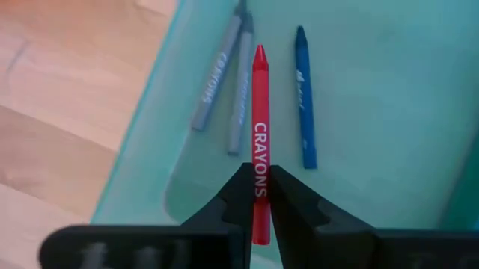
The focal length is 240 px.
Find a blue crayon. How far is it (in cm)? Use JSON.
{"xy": [304, 97], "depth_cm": 15.2}
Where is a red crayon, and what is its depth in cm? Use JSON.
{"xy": [259, 112], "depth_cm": 10.2}
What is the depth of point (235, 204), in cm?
6.8
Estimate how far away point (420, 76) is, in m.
0.153
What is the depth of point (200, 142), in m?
0.160
